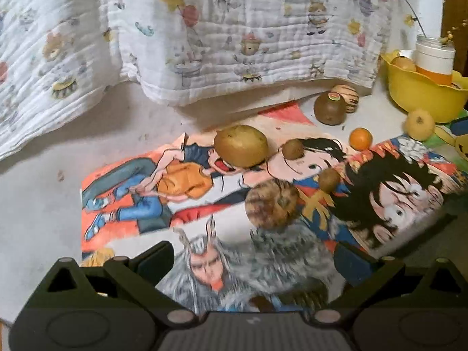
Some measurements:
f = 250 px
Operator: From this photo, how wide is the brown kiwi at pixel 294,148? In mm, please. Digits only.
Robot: 31
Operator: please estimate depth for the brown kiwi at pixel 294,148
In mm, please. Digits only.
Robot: 325
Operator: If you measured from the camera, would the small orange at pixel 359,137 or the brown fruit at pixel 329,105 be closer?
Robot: small orange
